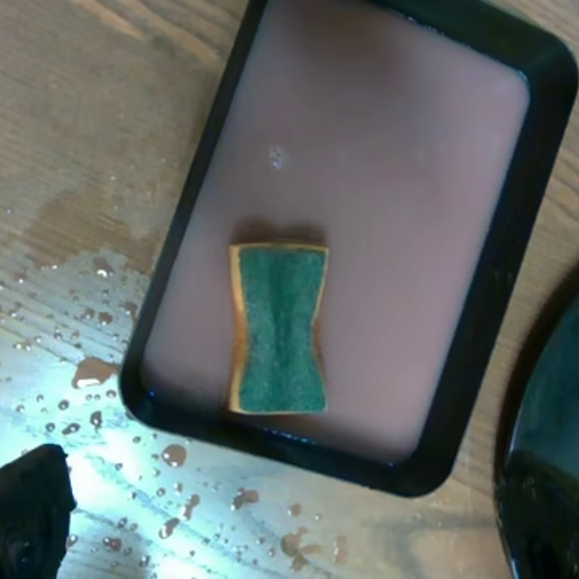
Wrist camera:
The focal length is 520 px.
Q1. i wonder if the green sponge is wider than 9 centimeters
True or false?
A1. false

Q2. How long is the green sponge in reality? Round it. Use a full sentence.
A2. At its longest, the green sponge measures roughly 9 centimeters.

